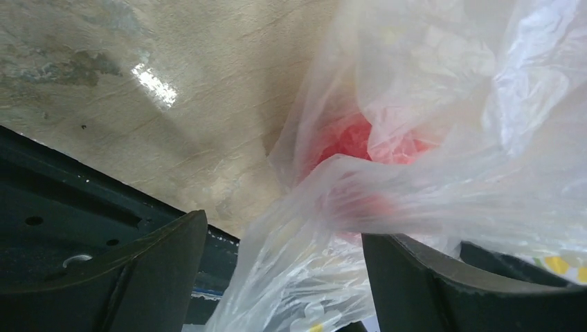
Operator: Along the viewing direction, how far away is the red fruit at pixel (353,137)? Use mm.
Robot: approx. 172 millimetres
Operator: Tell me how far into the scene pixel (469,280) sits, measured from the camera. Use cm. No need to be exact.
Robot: approx. 7 centimetres
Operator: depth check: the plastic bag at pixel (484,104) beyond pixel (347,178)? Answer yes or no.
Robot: yes
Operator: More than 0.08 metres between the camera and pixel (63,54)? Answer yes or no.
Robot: yes
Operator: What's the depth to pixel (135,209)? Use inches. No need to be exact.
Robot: approx. 7 inches
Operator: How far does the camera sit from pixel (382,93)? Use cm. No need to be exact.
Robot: approx. 17 centimetres
